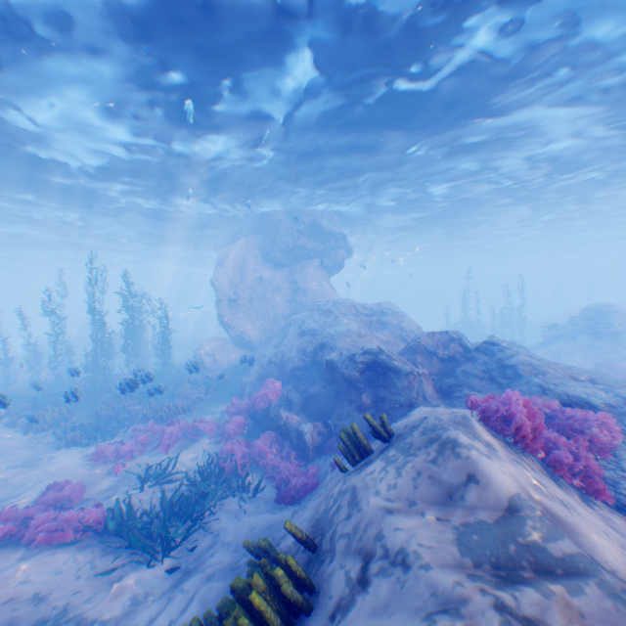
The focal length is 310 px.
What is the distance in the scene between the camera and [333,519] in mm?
4789

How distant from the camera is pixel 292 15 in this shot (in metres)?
8.00

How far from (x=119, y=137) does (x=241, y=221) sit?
1382cm

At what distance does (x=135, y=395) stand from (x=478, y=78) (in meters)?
20.3

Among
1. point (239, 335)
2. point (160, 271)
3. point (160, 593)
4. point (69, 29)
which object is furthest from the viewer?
point (160, 271)

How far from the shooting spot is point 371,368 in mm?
10180

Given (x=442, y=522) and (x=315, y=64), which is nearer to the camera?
(x=442, y=522)

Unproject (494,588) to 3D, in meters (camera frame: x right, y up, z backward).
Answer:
(1.47, -2.23, -2.54)

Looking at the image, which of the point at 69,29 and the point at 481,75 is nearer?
the point at 69,29

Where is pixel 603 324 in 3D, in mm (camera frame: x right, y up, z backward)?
(19306, -746, -20766)

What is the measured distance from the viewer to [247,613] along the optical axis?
139 inches

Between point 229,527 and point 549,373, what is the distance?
30.5 feet

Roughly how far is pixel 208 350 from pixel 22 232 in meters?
22.6

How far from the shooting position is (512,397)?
209 inches

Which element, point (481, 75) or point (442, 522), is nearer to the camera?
point (442, 522)

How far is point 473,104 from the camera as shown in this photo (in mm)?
11906

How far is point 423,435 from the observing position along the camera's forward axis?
196 inches

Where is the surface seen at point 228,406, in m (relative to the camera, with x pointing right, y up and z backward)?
(-3.67, -4.06, -13.59)

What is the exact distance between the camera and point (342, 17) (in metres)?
8.10

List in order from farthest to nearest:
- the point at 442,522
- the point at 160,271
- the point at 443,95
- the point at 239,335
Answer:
the point at 160,271 → the point at 239,335 → the point at 443,95 → the point at 442,522

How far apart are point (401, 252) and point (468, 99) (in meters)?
36.5

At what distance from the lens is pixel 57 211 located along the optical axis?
74.4 feet

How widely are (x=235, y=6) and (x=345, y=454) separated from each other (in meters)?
10.6
